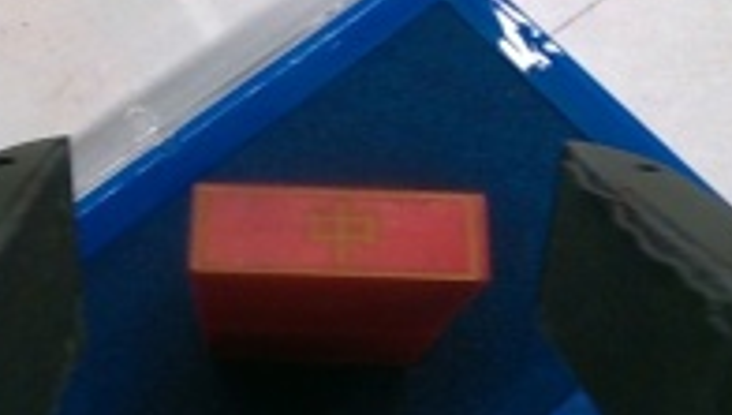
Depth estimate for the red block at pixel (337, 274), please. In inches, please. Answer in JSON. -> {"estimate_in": 3.5}
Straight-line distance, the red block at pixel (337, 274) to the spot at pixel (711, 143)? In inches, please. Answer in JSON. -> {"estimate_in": 4.2}
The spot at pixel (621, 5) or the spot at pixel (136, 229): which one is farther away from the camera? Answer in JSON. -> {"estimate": "spot at pixel (621, 5)"}
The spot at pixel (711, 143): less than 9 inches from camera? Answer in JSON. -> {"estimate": true}
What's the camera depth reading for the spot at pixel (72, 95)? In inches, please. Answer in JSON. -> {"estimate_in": 6.1}
